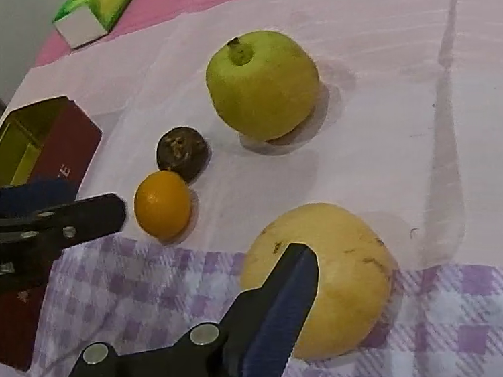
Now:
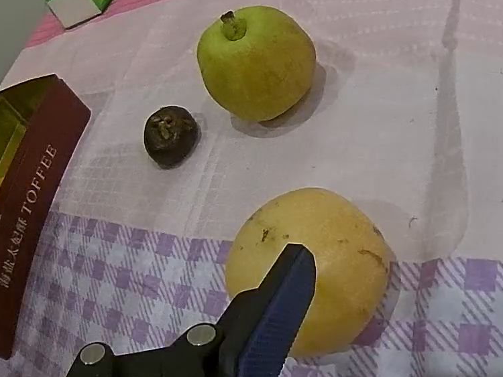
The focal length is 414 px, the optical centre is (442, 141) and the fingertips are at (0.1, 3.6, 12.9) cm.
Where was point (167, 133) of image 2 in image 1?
[178, 153]
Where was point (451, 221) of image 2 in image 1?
[449, 230]
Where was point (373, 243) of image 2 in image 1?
[377, 252]
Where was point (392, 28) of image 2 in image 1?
[392, 47]
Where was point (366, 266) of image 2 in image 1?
[371, 274]
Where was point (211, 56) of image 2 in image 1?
[220, 80]
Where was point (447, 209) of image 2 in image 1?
[445, 219]
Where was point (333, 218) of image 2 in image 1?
[339, 230]
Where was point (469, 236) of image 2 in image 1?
[466, 243]
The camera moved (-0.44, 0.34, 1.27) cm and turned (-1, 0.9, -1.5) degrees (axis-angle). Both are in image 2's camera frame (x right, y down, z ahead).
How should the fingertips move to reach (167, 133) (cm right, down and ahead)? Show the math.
Match in image 1: (178, 153)
Lens distortion: too large to triangulate
Depth by eye ≈ 20.8 cm
Right of the camera ≈ -16.4 cm
Down from the camera ≈ -0.5 cm
From the fingertips = (right, down, depth) − fingertips = (-16.4, -0.5, 20.8) − (0.1, 3.6, 12.9) = (-16.5, -4.1, 7.9) cm
Is that point where the fingertips would close? no
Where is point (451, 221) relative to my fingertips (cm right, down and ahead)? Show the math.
Match in image 1: (449, 230)
Lens distortion: small
Without the rotation = (449, 230) rotated by (1, -0.9, 1.5) degrees = (440, 223)
Parallax in x = 440 − 451 = -11 px
Pixels from centre = 440 − 442 = -2 px
Depth = (focal length × move right − pixels from centre × move ahead) ÷ parallax = (414 × (-0.44) − (-2) × 1.27) ÷ (-11) = (-182.16 − (-2.54)) ÷ (-11) = -179.62 ÷ (-11) = 16.3 cm
Right of the camera = (x − centre x) × depth ÷ focal length = (451 − 442) × 16.3 ÷ 414 = 0.4 cm
Down from the camera = (y − centre y) × depth ÷ focal length = (221 − 141) × 16.3 ÷ 414 = 3.1 cm
From the fingertips = (right, down, depth) − fingertips = (0.4, 3.1, 16.3) − (0.1, 3.6, 12.9) = (0.3, -0.5, 3.4) cm
Is that point where the fingertips would close? no
